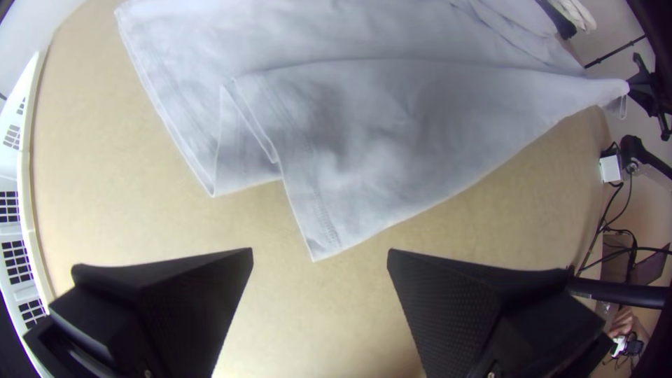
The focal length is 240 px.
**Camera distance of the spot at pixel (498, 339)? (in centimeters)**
About 3.8 cm

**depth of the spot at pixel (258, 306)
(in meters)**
About 0.150 m

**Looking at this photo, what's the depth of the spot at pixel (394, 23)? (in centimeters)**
About 18.2 cm

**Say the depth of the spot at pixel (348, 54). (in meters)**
About 0.173 m

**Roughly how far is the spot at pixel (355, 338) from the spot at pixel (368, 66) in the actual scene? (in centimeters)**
About 21.2 cm

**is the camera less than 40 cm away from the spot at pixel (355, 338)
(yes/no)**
Yes

